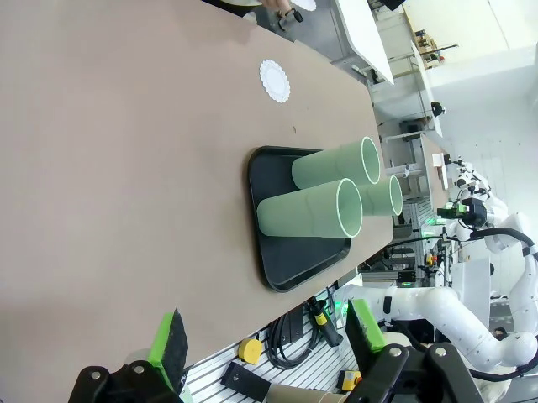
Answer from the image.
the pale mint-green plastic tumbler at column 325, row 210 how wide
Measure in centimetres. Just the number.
7.1

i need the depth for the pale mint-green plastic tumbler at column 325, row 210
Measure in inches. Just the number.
16.1

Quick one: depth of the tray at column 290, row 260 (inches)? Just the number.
22.3

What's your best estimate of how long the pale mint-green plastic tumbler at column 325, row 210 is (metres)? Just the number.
0.170

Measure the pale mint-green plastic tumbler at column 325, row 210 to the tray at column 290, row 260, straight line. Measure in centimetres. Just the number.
19.0

